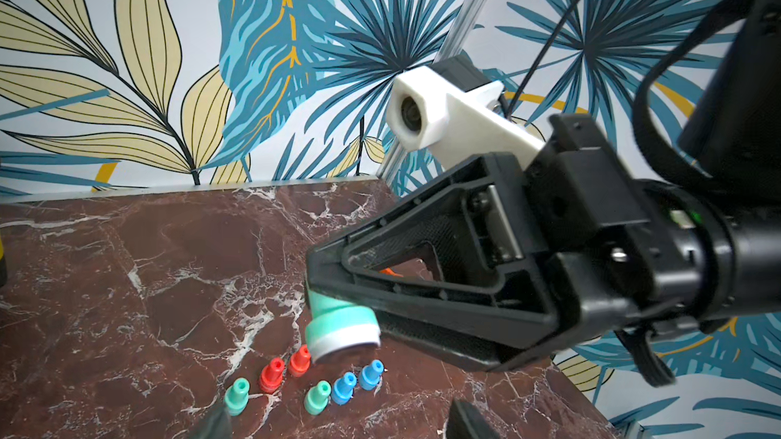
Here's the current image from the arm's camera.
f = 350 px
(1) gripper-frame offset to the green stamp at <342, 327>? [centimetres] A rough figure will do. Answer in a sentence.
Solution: Travel 0 centimetres to the right, 0 centimetres up and 3 centimetres forward.
